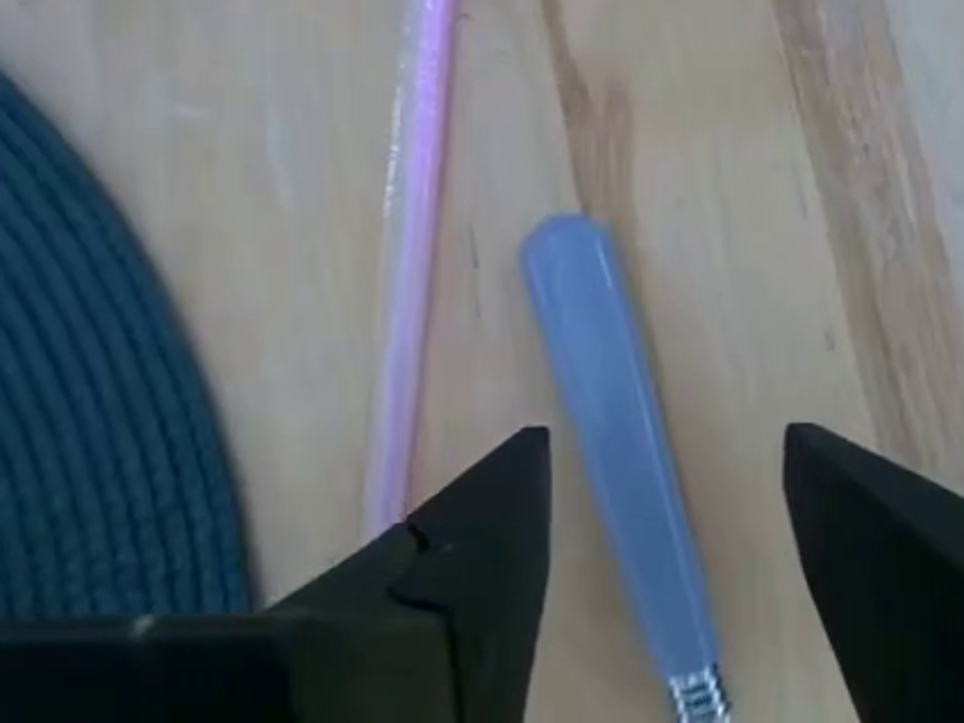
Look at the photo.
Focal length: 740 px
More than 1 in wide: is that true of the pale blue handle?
no
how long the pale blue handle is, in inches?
3.4 in
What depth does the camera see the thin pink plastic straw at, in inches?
5.7 in
